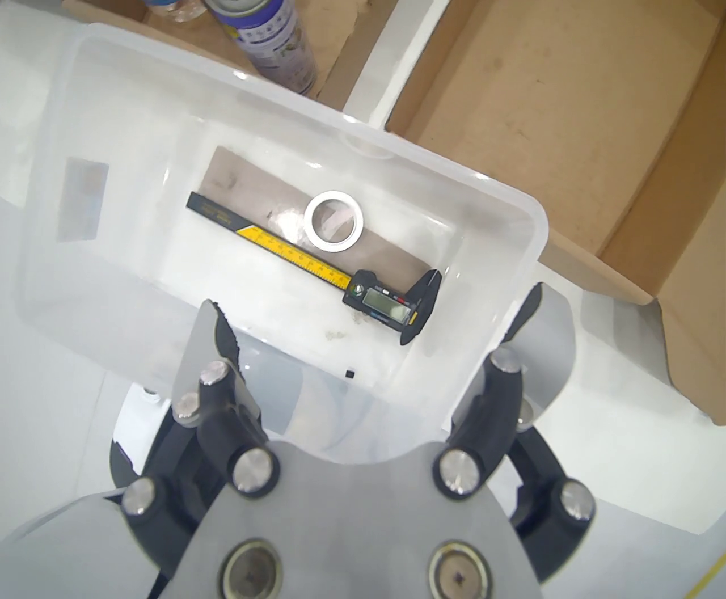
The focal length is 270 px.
Which of the two, the point at [154, 147] or the point at [435, 403], is further from the camera?
The point at [154, 147].
depth from camera for the digital caliper at [316, 268]
Give it in centimetres.
Maybe 23.7 centimeters.
Tell me the distance between the camera and the flat grey-brown strip at [238, 174]. Give it in centimetres.
Around 23.4 centimeters.
How much distance separates the camera from the point at [140, 159], in centimetres?
About 23.6 centimeters from the camera.
From where this photo was taken, how far away is the point at [449, 156], in centimetres?
Somewhere near 22.3 centimeters.
At what distance from the camera does the point at [600, 295] appear, in centimetres?
Approximately 24.0 centimeters.
